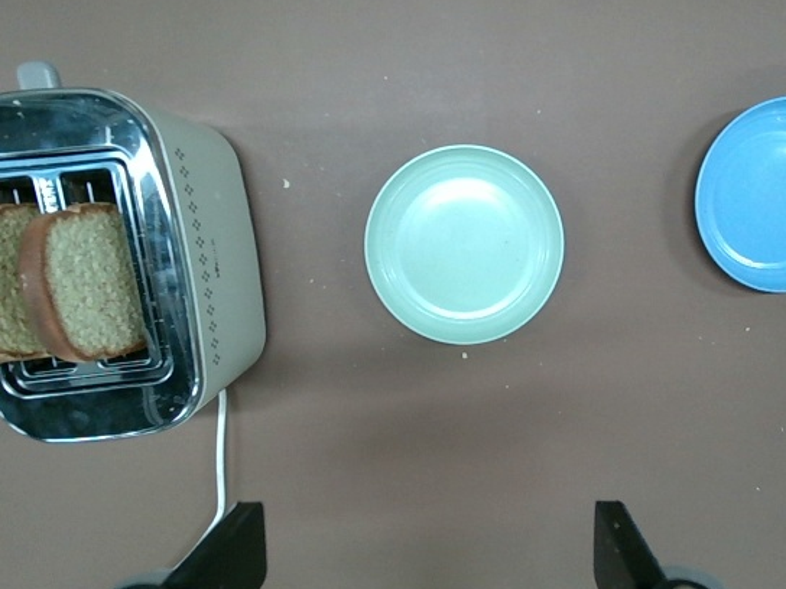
Say the toaster is blown leftward. Does it drift toward the edge or the middle of the image? the edge
To get the toaster more centred, should the arm rotate the camera a bit right? no
